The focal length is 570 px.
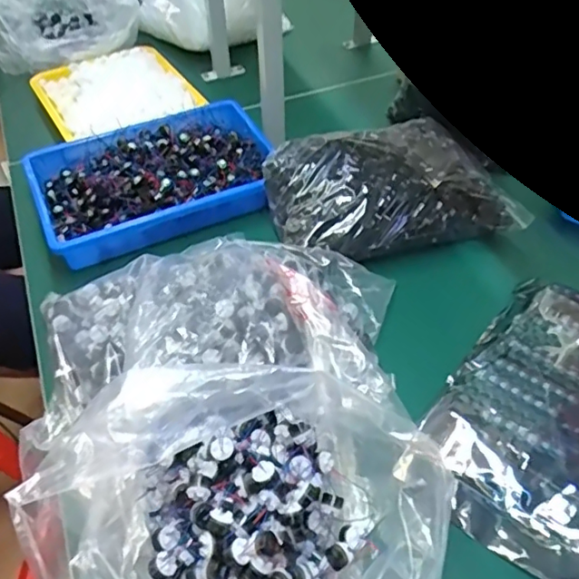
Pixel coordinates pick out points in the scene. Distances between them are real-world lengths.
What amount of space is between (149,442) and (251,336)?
14.6cm

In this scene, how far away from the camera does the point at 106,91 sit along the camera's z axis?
1139mm

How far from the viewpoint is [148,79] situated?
1.110 metres

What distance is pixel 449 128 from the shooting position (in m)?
0.915

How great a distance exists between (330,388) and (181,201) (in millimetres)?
402

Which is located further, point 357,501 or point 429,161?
point 429,161

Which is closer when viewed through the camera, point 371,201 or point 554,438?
point 554,438

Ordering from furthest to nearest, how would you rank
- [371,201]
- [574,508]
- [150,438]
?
1. [371,201]
2. [574,508]
3. [150,438]

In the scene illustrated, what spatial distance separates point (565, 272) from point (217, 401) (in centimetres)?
58.9

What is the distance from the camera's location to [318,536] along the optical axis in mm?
541

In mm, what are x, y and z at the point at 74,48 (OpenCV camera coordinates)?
(-479, -538, 1267)

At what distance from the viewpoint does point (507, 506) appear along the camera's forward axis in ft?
1.891

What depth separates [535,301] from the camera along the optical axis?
2.337 ft

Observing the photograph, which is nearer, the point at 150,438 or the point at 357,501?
the point at 150,438

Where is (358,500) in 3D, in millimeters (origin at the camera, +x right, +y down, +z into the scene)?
(71, 217, 584)

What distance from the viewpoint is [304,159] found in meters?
0.823

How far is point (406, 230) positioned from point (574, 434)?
1.079 ft

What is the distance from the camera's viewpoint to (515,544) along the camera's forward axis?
55.5 centimetres

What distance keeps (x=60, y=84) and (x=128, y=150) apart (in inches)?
16.02

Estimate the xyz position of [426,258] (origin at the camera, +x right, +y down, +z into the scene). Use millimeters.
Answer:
(202, -46, 834)

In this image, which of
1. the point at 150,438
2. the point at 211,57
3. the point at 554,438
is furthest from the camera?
the point at 211,57

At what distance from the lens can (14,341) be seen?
3.914ft

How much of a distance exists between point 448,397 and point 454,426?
4.5 centimetres
